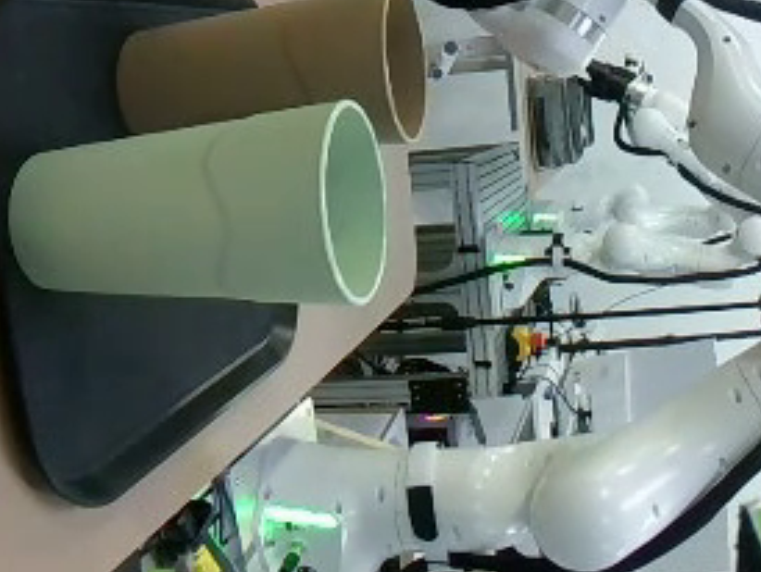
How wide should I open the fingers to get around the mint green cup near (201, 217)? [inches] I'd put it at 2.8 inches.
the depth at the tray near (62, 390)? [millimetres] Roughly 454 millimetres.
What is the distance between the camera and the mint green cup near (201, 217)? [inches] Roughly 15.4 inches from the viewpoint.
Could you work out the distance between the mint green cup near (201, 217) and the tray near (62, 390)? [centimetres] ~14.1 centimetres
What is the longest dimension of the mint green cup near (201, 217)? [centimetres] It's about 17.7 centimetres long.
